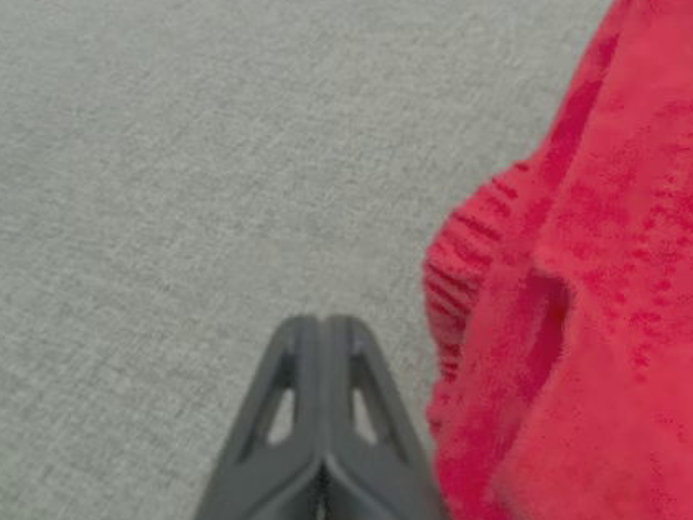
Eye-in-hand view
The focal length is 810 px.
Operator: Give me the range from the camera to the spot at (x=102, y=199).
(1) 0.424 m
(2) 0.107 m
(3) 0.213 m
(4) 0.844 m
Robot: 3
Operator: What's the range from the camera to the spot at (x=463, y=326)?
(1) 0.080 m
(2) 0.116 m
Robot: 2
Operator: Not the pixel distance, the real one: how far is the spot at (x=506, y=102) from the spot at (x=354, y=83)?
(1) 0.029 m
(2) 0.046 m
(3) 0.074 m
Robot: 2
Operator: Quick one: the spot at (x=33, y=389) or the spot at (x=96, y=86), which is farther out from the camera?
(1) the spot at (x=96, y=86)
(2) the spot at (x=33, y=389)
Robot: 1
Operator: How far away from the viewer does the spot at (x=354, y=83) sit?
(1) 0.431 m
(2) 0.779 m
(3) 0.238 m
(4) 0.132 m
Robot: 3
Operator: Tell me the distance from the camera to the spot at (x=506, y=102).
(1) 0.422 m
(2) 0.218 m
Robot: 2
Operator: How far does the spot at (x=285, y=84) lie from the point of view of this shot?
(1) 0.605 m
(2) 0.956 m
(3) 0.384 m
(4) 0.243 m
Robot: 4
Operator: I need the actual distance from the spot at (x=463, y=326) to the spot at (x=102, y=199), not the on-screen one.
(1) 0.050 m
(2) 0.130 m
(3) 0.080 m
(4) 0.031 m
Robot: 2
